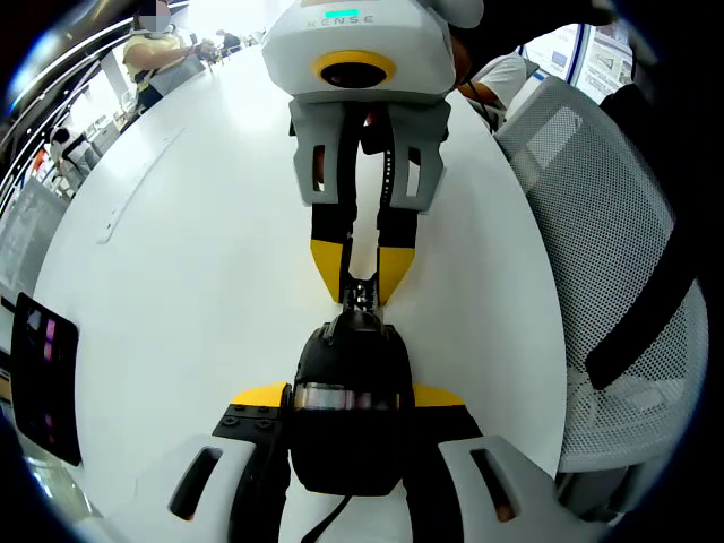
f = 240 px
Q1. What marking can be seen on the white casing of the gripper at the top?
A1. It has grey capital lettering that seems to end in "ENSE", near a small green bar.

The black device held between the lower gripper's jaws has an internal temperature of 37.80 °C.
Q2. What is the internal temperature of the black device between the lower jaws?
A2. Its internal temperature is 37.80 °C.

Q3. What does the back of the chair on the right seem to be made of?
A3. Grey mesh fabric

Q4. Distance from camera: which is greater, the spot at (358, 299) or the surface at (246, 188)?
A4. the surface at (246, 188)

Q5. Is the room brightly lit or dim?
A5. Brightly lit

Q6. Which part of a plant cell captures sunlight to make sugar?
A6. The chloroplast

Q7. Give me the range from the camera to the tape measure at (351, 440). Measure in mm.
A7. 66 millimeters

